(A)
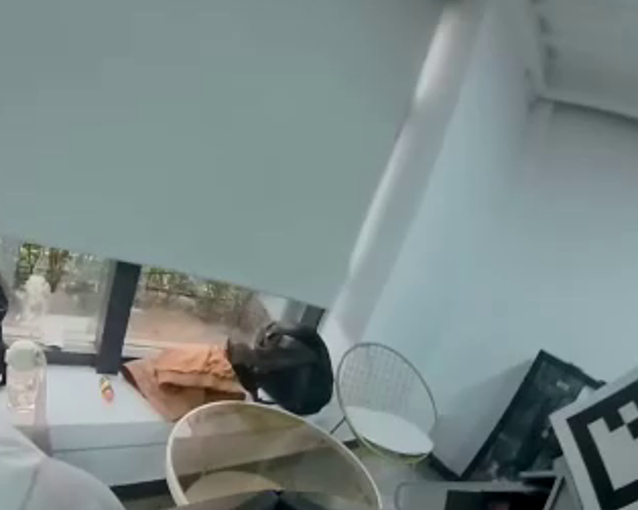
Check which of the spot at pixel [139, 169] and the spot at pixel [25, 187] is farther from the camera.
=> spot at pixel [139, 169]
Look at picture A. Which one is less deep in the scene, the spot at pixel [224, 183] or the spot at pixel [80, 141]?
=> spot at pixel [80, 141]
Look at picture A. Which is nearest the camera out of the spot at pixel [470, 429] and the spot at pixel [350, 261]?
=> spot at pixel [350, 261]
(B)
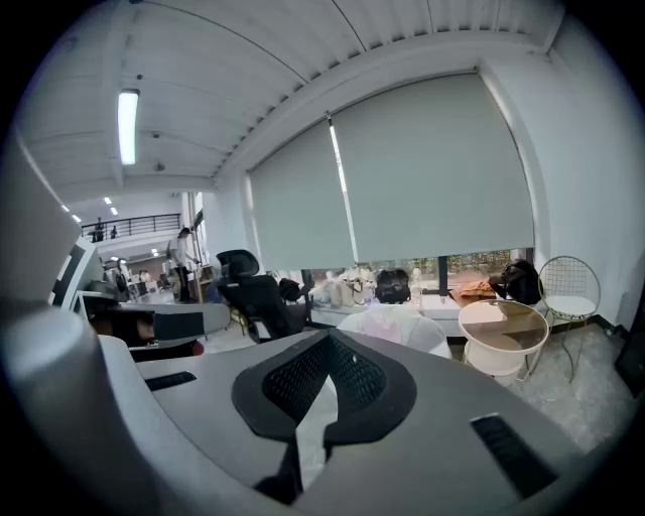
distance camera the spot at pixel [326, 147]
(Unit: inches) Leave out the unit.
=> 59.3
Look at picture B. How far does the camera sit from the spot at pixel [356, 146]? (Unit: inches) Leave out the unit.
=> 52.9
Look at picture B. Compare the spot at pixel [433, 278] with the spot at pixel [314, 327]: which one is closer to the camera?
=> spot at pixel [433, 278]
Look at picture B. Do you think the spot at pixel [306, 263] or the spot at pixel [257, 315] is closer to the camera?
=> spot at pixel [257, 315]
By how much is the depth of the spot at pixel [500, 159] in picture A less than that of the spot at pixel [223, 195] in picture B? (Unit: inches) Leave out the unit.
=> 23.9
